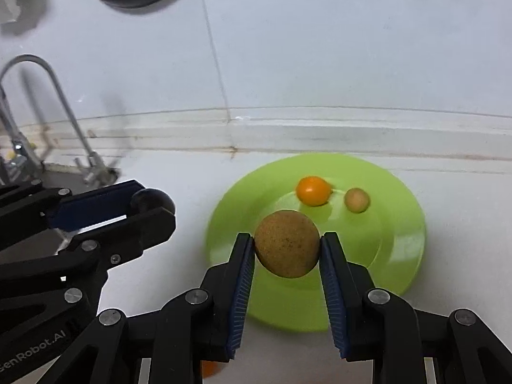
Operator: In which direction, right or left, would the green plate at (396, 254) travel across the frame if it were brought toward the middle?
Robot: left
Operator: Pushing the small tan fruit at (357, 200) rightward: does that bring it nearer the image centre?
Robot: no
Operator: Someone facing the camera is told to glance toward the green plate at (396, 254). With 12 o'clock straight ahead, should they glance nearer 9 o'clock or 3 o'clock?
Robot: 9 o'clock
